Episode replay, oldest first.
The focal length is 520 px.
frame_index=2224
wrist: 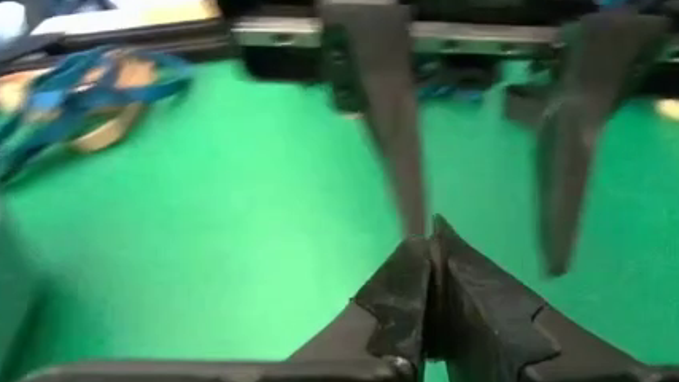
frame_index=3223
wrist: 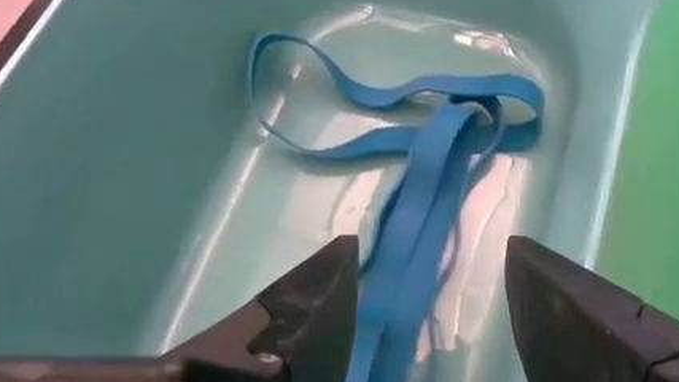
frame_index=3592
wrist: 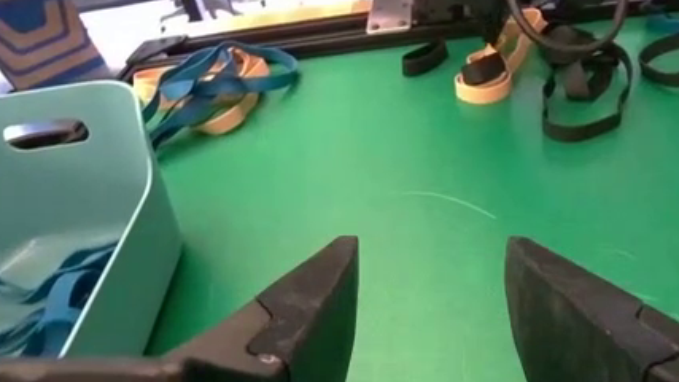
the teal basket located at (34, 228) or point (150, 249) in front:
point (150, 249)
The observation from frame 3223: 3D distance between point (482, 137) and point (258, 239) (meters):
0.117
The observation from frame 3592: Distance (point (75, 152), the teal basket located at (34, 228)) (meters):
0.078
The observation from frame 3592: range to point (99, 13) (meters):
3.158
